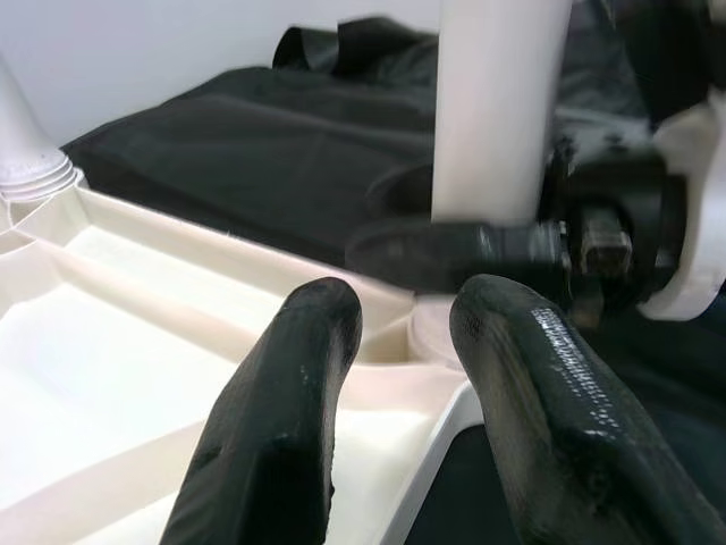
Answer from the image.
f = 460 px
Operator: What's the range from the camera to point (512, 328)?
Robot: The depth is 7 centimetres.
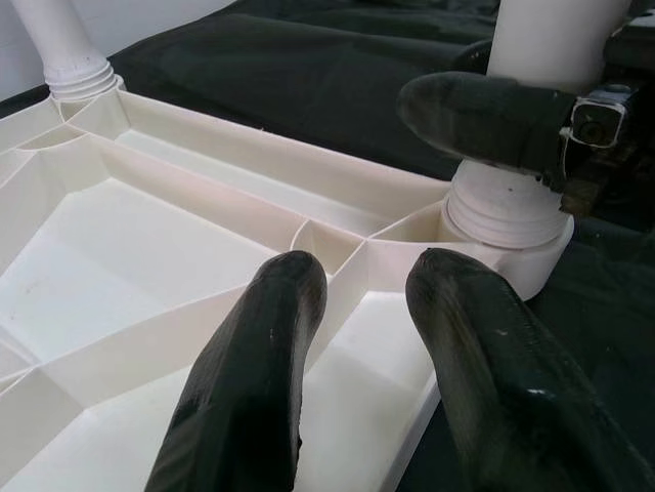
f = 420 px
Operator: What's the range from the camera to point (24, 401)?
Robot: The depth is 14 centimetres.
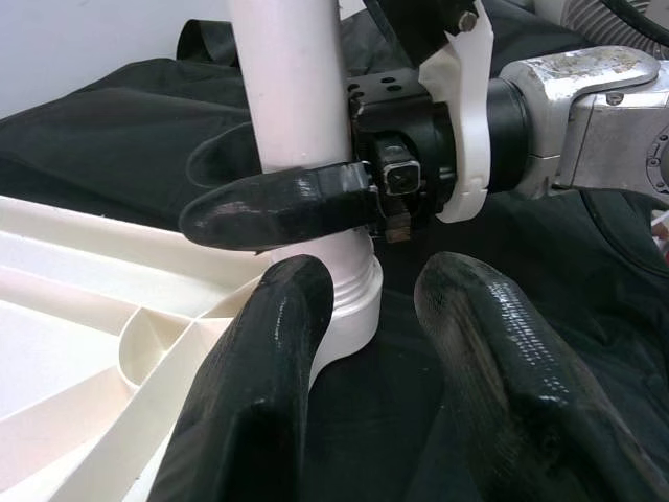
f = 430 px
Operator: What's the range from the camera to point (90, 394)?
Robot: The depth is 18 centimetres.
